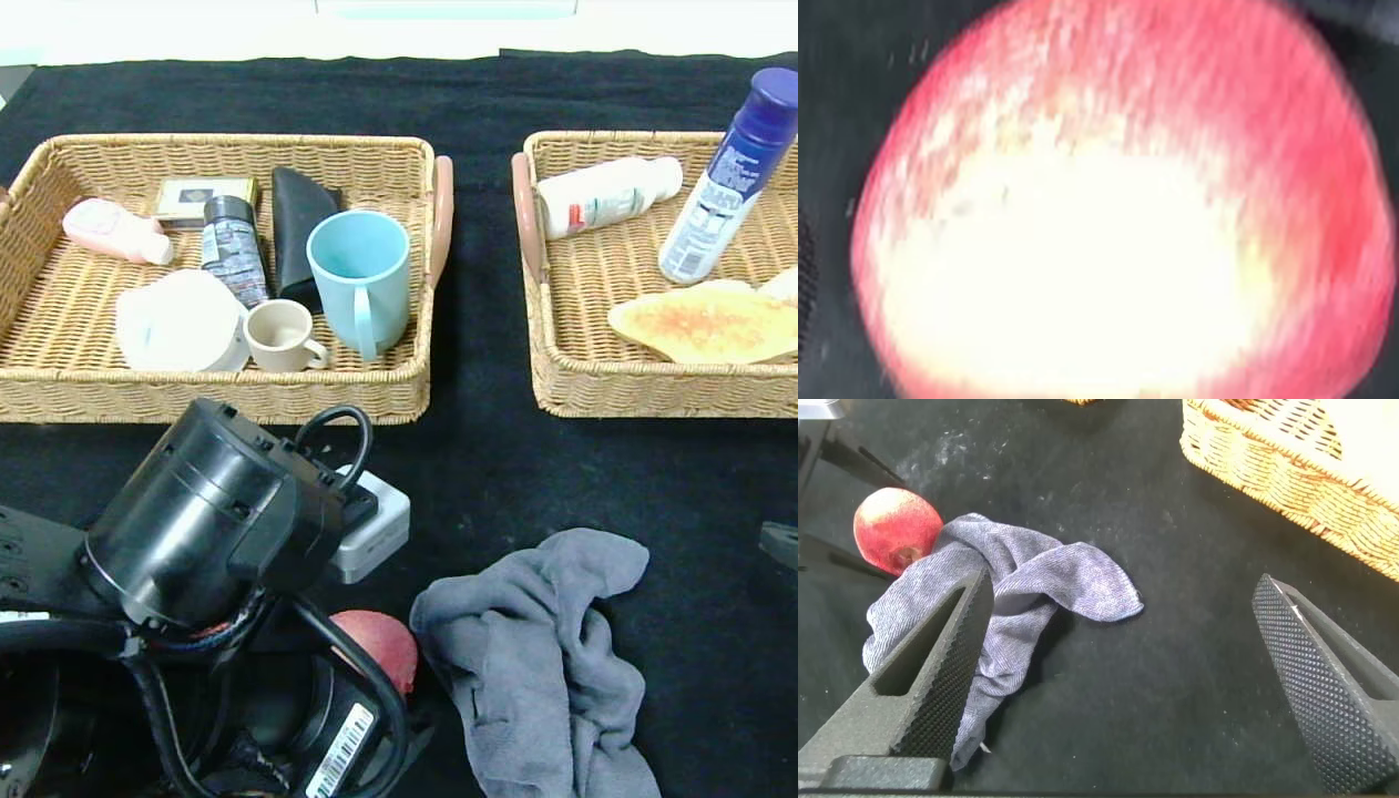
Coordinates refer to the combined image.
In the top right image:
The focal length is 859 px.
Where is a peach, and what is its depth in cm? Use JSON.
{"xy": [1124, 218], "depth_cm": 8.1}
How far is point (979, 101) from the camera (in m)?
0.086
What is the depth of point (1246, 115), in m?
0.085
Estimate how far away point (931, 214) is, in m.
0.084
